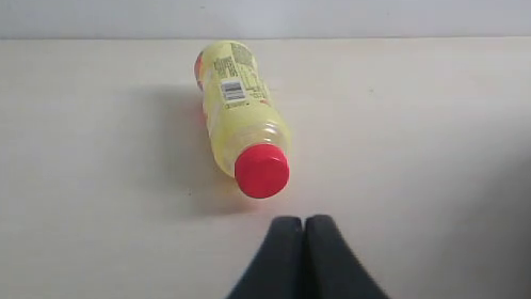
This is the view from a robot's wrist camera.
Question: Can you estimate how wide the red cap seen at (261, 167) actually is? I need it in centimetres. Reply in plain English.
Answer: The span of the red cap seen at (261, 167) from edge to edge is 3.8 centimetres.

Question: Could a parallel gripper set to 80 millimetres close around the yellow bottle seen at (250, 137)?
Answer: Yes.

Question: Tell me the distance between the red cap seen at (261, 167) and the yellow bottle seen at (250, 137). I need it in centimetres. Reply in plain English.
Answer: In the real scene, the red cap seen at (261, 167) and the yellow bottle seen at (250, 137) are separated by 2.7 centimetres, point to point.

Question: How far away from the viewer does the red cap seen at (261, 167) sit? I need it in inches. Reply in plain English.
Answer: In this image, the depth of the red cap seen at (261, 167) is roughly 14.6 inches.

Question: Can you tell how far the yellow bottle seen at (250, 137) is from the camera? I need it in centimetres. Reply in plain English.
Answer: Looking through the camera, the yellow bottle seen at (250, 137) is about 38.6 centimetres away.

